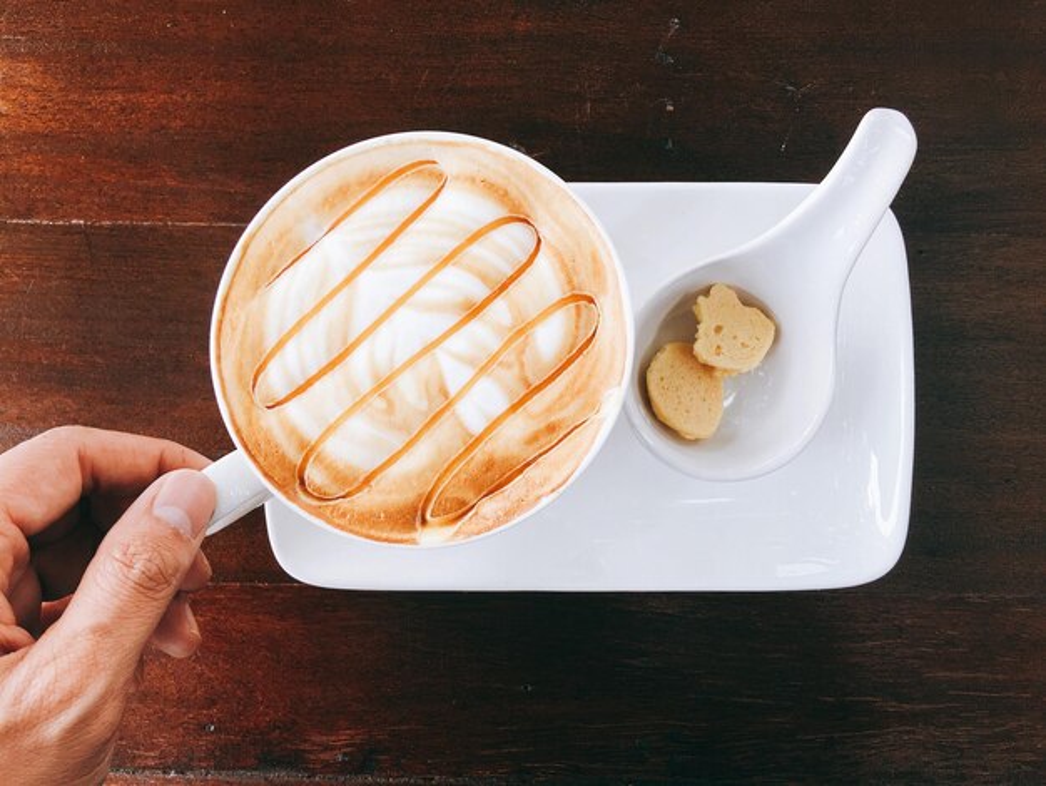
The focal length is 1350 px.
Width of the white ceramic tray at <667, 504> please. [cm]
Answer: Around 12.7 cm, I'd say.
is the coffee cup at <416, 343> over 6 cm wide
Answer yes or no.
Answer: Yes.
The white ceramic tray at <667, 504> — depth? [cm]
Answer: The camera is 39.2 cm from the white ceramic tray at <667, 504>.
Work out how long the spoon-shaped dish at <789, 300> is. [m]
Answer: 0.115 m end to end.
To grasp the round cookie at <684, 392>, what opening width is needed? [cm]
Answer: I'd say 2.0 cm.
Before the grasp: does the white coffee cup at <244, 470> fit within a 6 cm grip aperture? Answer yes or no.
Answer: No.
